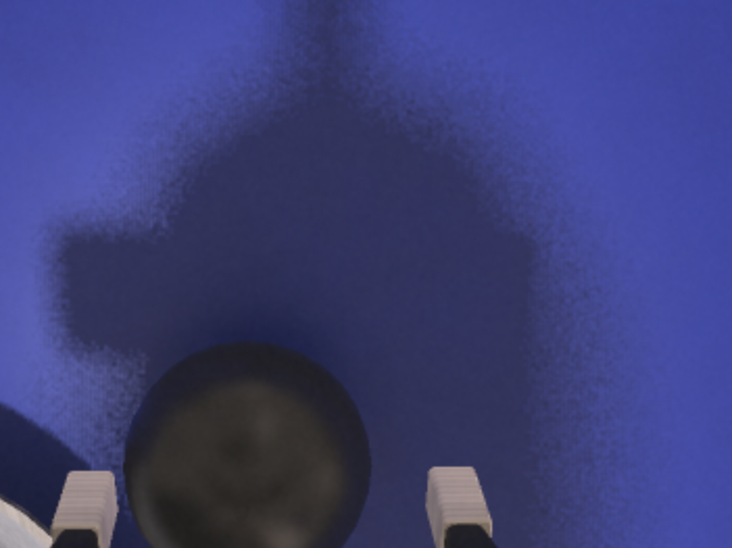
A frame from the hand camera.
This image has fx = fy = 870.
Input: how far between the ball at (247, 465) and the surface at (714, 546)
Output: 166 millimeters
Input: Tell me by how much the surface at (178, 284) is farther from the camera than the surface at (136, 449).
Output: 45 millimeters
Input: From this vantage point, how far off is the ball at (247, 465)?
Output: 201 millimeters
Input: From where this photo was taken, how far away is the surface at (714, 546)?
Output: 285 millimeters
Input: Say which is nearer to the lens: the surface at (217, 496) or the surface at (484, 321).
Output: The surface at (217, 496)
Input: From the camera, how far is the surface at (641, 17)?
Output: 259 millimeters
